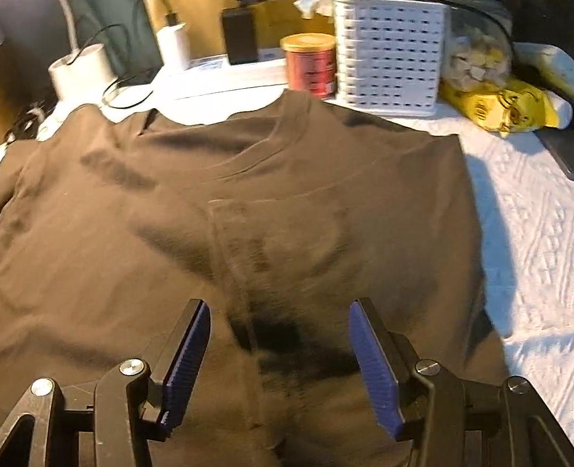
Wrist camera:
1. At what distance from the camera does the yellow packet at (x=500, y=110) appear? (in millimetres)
Approximately 226 millimetres
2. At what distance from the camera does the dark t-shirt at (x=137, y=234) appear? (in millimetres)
Approximately 204 millimetres
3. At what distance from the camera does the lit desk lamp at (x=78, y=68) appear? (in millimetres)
Approximately 342 millimetres
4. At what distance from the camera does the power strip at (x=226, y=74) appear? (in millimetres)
Approximately 332 millimetres
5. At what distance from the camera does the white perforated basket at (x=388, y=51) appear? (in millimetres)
Approximately 235 millimetres
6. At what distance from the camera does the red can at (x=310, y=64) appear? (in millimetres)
Approximately 285 millimetres
